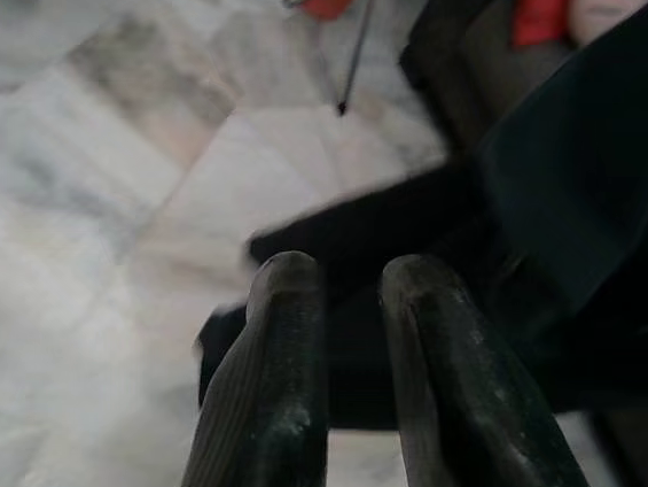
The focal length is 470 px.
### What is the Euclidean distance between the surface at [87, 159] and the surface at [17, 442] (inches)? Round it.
About 17 in apart.

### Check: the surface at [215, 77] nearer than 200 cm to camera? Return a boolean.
True

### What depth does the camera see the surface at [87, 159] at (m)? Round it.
It's 0.76 m away.

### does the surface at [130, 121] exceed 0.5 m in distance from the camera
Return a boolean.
True

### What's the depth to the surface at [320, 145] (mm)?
Roughly 1038 mm from the viewpoint.

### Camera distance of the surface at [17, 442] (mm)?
About 551 mm from the camera.

